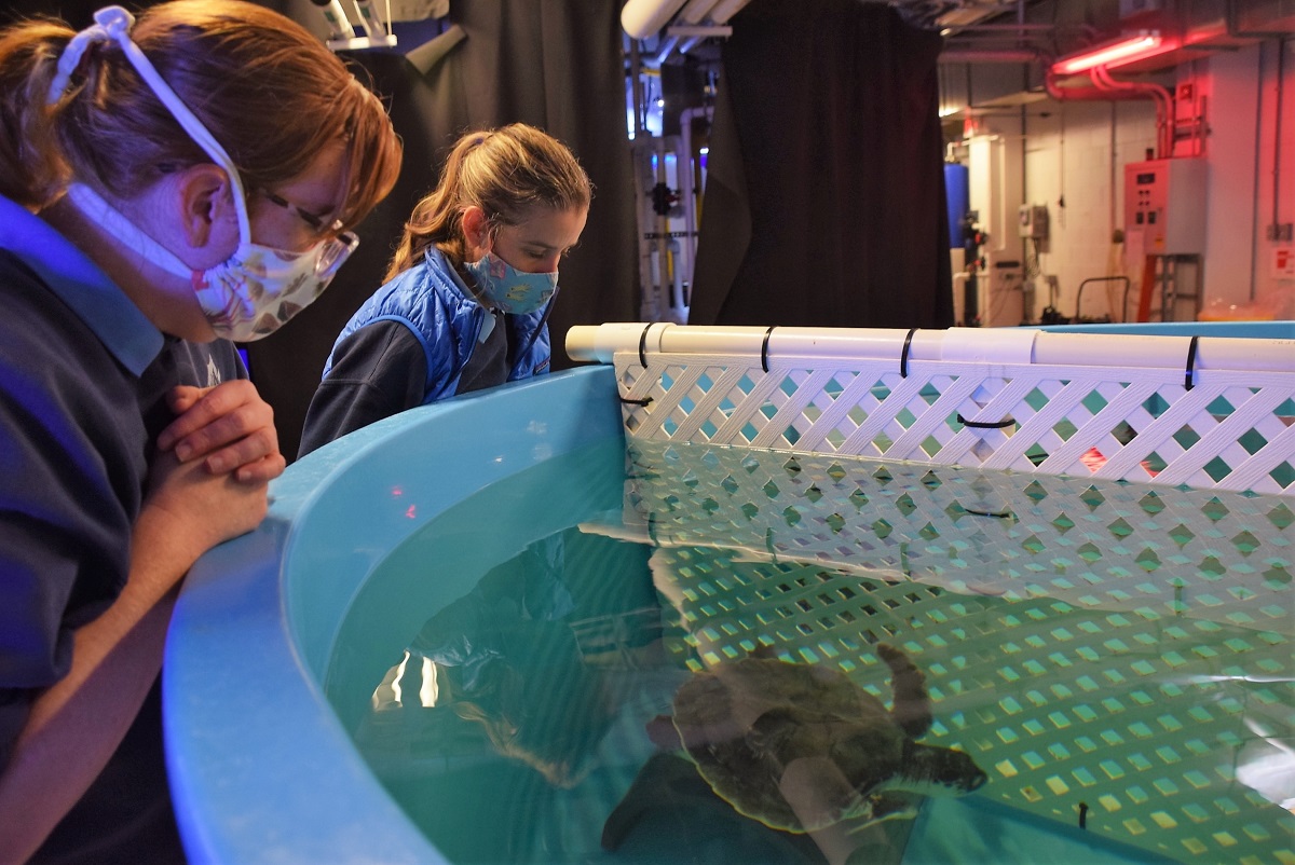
distance from camera to the eyeglasses?
A) 1.144 metres B) 0.814 metres
B)
Say how far the eyeglasses at (304, 215) is from the woman with blonde ponytail at (460, 284).
A) 1.541 metres B) 0.722 metres
B)
